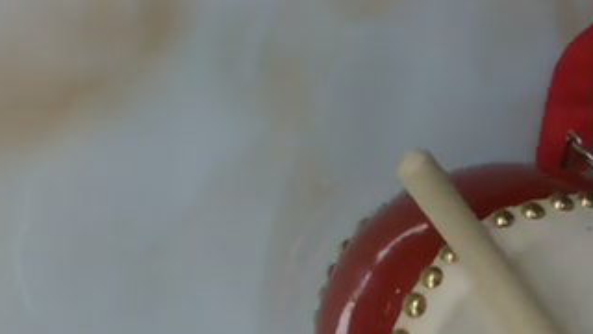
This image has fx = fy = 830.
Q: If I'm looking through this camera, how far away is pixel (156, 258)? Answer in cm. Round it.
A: 41 cm
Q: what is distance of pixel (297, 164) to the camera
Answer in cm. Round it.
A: 43 cm
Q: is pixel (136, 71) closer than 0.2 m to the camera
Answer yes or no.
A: no
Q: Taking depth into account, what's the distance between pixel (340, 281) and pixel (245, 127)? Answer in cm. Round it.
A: 9 cm
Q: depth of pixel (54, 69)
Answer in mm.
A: 392 mm
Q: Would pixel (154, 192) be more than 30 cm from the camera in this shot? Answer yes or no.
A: yes
